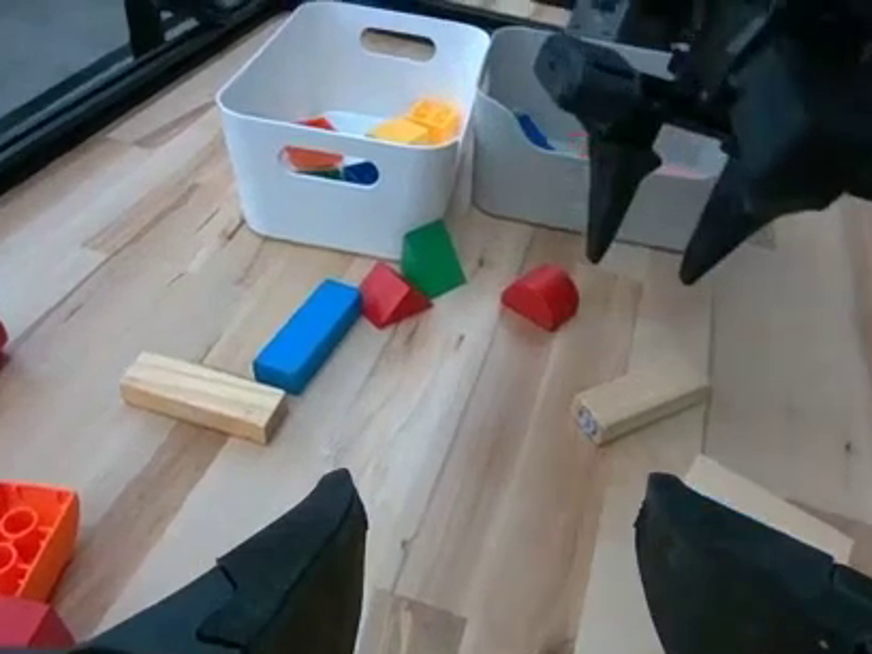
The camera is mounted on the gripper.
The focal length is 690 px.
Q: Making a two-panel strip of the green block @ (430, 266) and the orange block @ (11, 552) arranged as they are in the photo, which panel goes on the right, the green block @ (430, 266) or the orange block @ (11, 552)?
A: The green block.
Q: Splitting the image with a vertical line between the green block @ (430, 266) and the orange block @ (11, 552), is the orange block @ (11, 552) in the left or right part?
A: Left.
